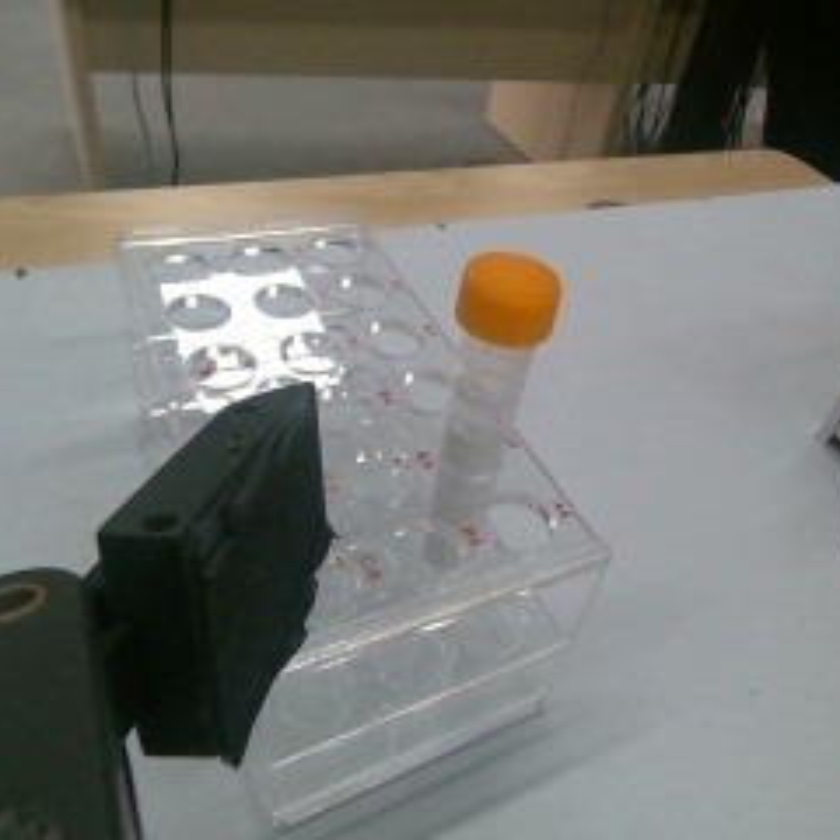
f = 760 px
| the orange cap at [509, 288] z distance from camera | 15 cm |
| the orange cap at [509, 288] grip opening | 2 cm |
